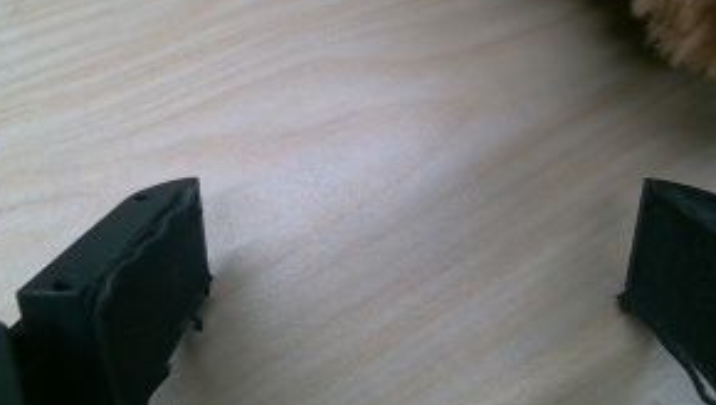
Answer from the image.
Input: What depth does the camera see the surface at (201,327) at (m)?
Output: approx. 0.101 m
Input: What's the depth to the surface at (514,334) (m)?
Output: approx. 0.100 m
Input: Camera distance of the surface at (541,379) (m)?
Output: approx. 0.096 m
Input: distance from camera to the surface at (625,243) (m)?
Output: approx. 0.107 m
